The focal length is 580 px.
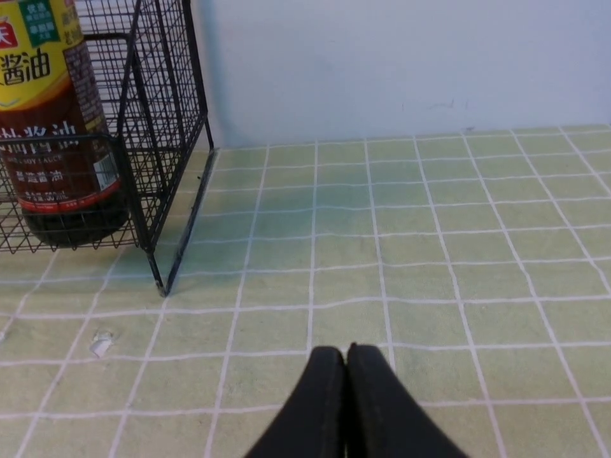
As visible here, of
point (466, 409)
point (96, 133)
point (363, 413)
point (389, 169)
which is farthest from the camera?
point (389, 169)

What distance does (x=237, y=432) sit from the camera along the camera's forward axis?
0.302m

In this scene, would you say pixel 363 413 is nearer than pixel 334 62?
Yes

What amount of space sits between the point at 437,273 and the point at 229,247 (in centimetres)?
15.8

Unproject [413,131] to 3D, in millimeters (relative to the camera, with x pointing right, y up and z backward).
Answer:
(111, 100, -592)

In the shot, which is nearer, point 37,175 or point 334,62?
point 37,175

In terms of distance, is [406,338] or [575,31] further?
[575,31]

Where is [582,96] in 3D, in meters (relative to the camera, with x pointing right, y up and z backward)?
(0.274, 0.131, -0.567)

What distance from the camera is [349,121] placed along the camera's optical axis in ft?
1.923

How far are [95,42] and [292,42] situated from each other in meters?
0.177

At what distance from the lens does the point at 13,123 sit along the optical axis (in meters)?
0.332

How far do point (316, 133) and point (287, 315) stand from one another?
27.0 cm

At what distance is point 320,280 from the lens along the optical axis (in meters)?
0.402

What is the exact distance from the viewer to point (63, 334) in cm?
37.6

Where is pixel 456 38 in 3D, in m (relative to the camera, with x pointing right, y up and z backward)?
(0.141, 0.177, -0.537)

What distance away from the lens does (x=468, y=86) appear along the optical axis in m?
0.563

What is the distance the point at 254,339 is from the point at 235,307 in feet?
0.111

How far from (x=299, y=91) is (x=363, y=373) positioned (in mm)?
497

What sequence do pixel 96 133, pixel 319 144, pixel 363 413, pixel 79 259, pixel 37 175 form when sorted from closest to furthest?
pixel 363 413
pixel 96 133
pixel 37 175
pixel 79 259
pixel 319 144

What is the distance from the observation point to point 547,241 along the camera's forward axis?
1.377 feet

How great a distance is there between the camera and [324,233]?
449 mm

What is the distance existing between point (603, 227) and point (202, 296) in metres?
0.301

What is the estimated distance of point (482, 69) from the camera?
554 millimetres
